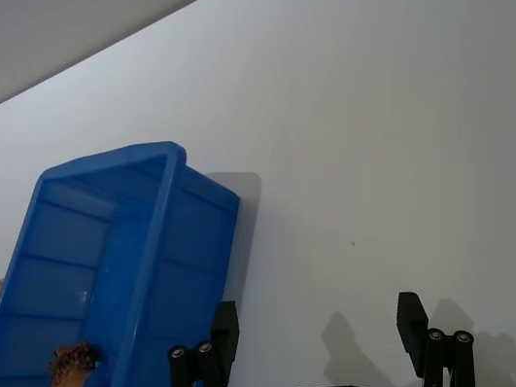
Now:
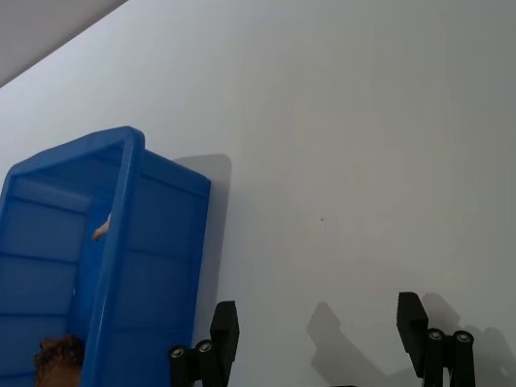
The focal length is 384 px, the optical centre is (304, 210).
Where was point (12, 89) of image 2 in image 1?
[38, 95]
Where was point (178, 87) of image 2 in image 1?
[209, 105]
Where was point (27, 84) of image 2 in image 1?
[54, 90]
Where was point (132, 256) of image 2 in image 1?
[167, 265]
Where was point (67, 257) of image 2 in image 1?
[88, 262]
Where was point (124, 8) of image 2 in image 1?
[159, 26]
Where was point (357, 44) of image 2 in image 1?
[390, 78]
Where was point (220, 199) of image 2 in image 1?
[247, 216]
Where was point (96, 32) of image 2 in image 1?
[129, 47]
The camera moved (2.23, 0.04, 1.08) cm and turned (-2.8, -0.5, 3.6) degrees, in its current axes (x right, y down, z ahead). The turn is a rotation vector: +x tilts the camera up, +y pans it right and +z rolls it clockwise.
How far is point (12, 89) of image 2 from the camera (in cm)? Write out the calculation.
In image 1: (38, 95)
Lens distortion: small
With the camera's turn undone = (38, 95) rotated by (2.8, 0.5, -3.6) degrees = (32, 92)
Shift in x = 32 − 12 = 20 px
Pixels from centre = 32 − 304 = -272 px
Depth = (focal length × move right − pixels from centre × move ahead) ÷ shift = (384 × 2.23 − (-272) × 1.08) ÷ 20 = (856.32 − (-293.76)) ÷ 20 = 1150.08 ÷ 20 = 57.5 cm
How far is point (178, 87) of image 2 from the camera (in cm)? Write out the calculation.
In image 1: (209, 105)
Lens distortion: small
With the camera's turn undone = (209, 105) rotated by (2.8, 0.5, -3.6) degrees = (204, 91)
Shift in x = 204 − 178 = 26 px
Pixels from centre = 204 − 304 = -100 px
Depth = (focal length × move right − pixels from centre × move ahead) ÷ shift = (384 × 2.23 − (-100) × 1.08) ÷ 26 = (856.32 − (-108)) ÷ 26 = 964.32 ÷ 26 = 37.1 cm
